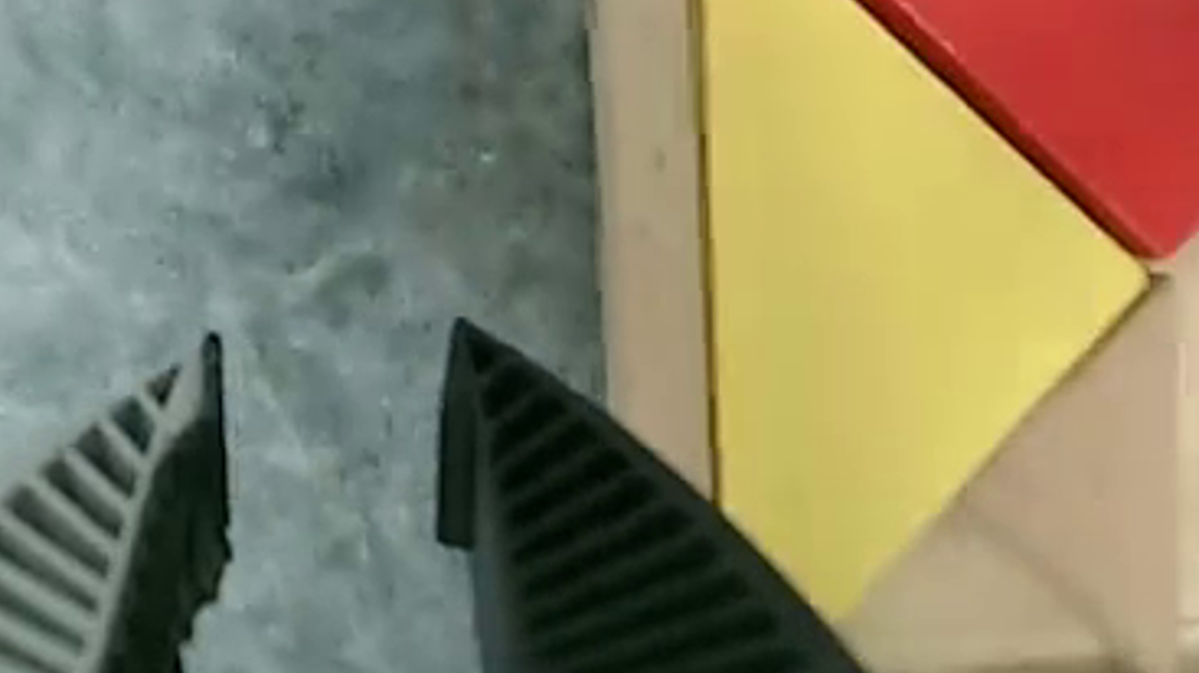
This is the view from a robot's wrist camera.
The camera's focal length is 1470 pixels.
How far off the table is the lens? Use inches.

6.8 inches.

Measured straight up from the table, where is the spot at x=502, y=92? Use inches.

0.0 inches.

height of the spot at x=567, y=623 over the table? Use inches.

3.0 inches.

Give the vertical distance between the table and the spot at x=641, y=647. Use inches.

3.2 inches.

